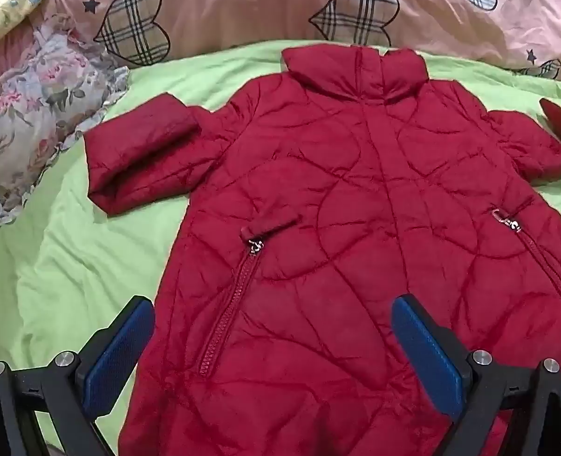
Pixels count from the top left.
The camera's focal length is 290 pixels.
Which one is less deep in the scene, the surface at (292,289) or the surface at (282,46)?
Answer:
surface at (292,289)
For this image, determine the depth of the surface at (505,271). Answer in cm. Roughly is fine.
Answer:
26
which one closer to camera, the surface at (344,316) or the surface at (427,99)?
Answer:
surface at (344,316)
Please tell me the depth of the surface at (114,340) as seen from the camera. Answer in cm. Roughly is fine.
Answer:
8
